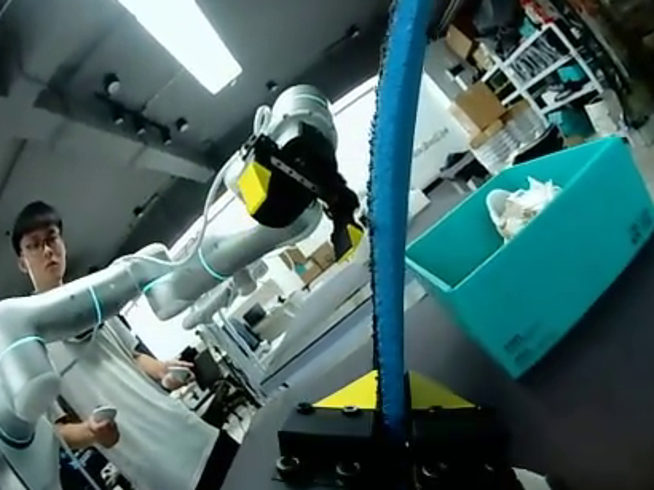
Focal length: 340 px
The estimated depth of the insole at x=399, y=176 from the camera is 0.07 metres.
How much farther the surface at x=160, y=339 is than the surface at x=519, y=463 from the camera: 4.86 metres.
From where the picture was taken, the surface at x=348, y=31 is about 4.31 metres away.
The image puts the surface at x=281, y=382 at a depth of 1.27 metres.
The nearer to the camera, of the surface at x=583, y=241 and the surface at x=337, y=23, is the surface at x=583, y=241.
